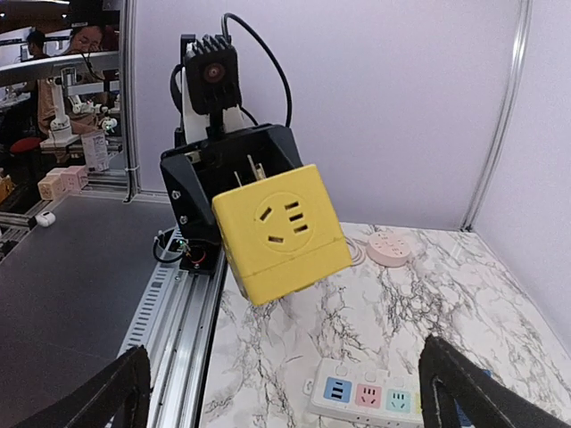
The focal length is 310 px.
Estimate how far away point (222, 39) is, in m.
0.187
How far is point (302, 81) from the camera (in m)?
0.692
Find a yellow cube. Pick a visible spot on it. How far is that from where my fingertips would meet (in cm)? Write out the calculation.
Where the fingertips would meet: pixel (281, 368), depth ≈ 9.4 cm
Yellow cube: pixel (278, 223), depth ≈ 15.4 cm
Forward = object depth - fingertip depth = 15.4 - 9.4 = 6.0 cm
Right of the fingertips ≈ -0.1 cm
Down from the fingertips ≈ -4.6 cm
Straight-line distance = √(forward² + right² + down²) = √(6.0² + (-0.1)² + (-4.6)²) = 7.6 cm
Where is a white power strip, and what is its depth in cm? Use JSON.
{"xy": [350, 391], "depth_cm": 34.3}
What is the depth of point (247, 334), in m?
0.449
